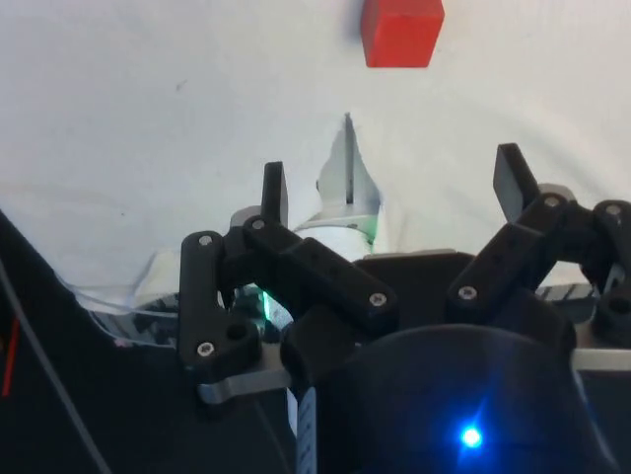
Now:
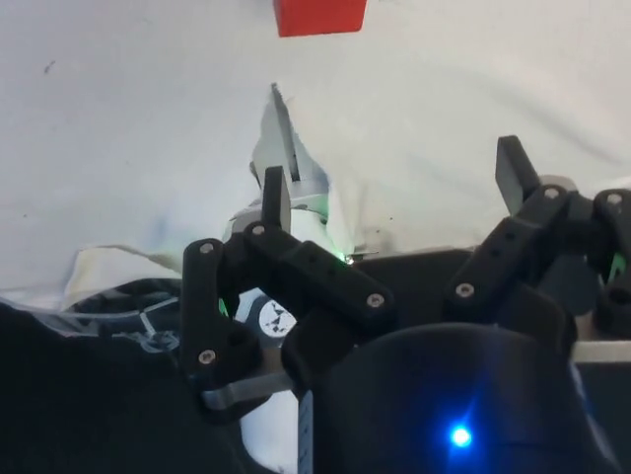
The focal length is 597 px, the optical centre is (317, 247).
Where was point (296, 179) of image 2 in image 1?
[350, 201]
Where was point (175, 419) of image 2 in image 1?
[210, 429]
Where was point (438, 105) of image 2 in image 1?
[476, 142]
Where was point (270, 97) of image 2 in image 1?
[343, 125]
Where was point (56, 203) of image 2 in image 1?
[151, 205]
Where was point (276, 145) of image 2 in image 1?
[340, 168]
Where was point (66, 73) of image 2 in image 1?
[192, 90]
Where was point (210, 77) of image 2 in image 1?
[300, 102]
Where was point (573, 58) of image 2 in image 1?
[589, 110]
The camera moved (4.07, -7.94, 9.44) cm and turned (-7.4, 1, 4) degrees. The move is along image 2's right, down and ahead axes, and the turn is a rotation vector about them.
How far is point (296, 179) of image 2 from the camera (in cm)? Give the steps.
Match in image 1: (350, 201)
Lens distortion: small
With the camera's turn undone = (350, 201) rotated by (7.4, -1, -4) degrees = (334, 120)
Disparity in y = 120 − 179 = -59 px
Pixels from centre = 120 − 247 = -127 px
Depth = (focal length × move down − pixels from centre × move ahead) / disparity = (597 × (-7.94) − (-127) × 9.44) / (-59) = (-4740.18 − (-1198.88)) / (-59) = -3541.3 / (-59) = 60.0 cm
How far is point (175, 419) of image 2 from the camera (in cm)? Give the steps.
Match in image 1: (210, 429)
Lens distortion: small
With the camera's turn undone = (210, 429) rotated by (7.4, -1, -4) degrees = (213, 355)
Disparity in y = 355 − 419 = -64 px
Pixels from centre = 355 − 247 = 108 px
Depth = (focal length × move down − pixels from centre × move ahead) / disparity = (597 × (-7.94) − 108 × 9.44) / (-64) = (-4740.18 − 1019.52) / (-64) = -5759.7 / (-64) = 90.0 cm
